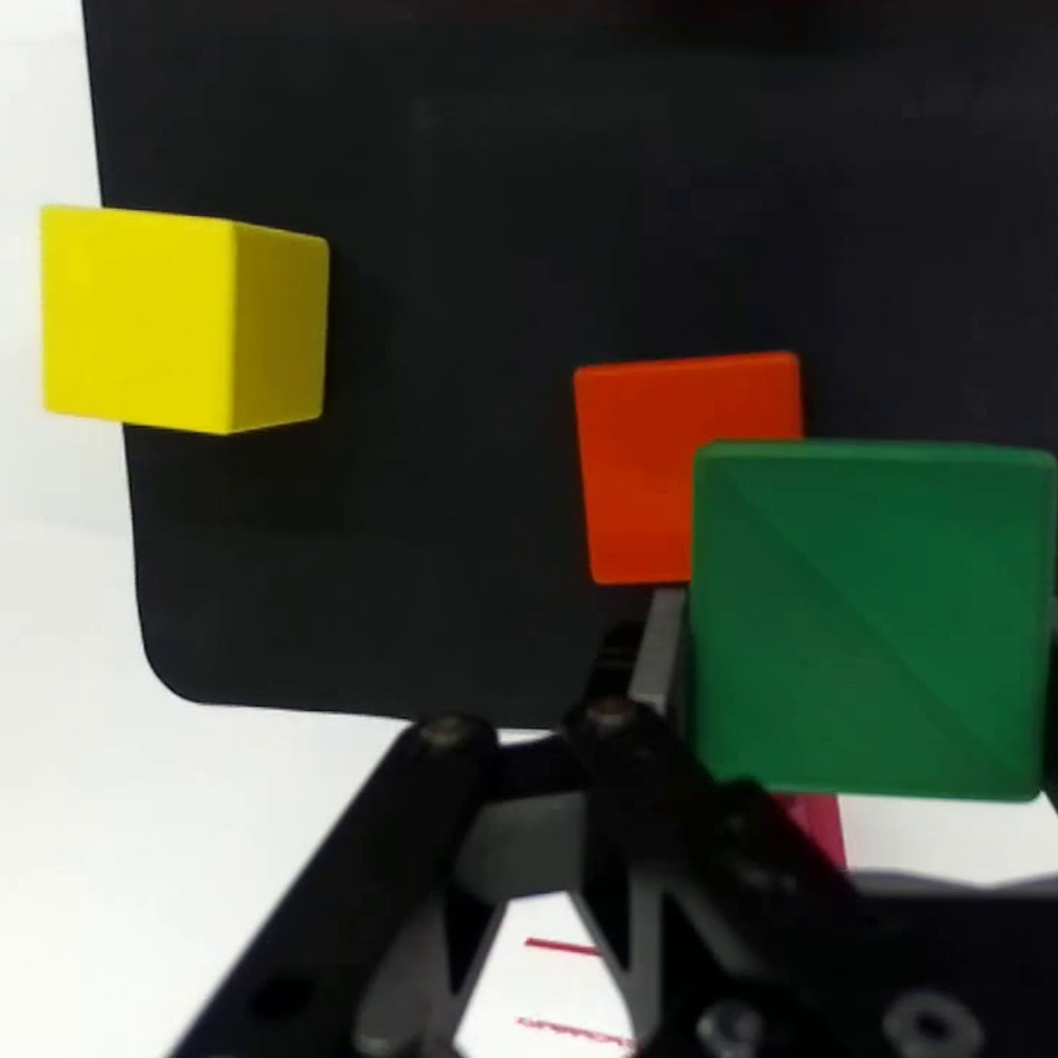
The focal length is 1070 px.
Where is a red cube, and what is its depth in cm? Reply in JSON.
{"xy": [641, 469], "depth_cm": 24.0}
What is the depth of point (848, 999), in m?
0.078
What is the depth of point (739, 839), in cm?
10.0
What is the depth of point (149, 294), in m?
0.248
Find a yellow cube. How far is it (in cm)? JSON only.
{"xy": [137, 316], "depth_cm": 25.0}
